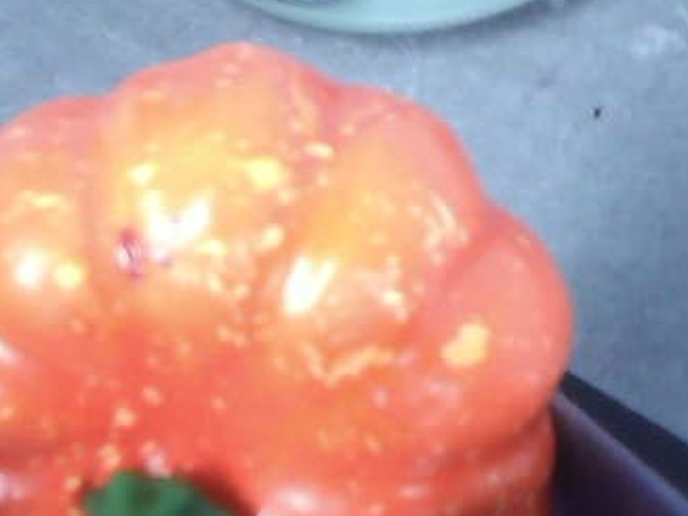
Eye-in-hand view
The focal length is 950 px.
The straight-line distance between the gripper tips and the orange pumpkin @ (226, 359) is 4.3 cm.
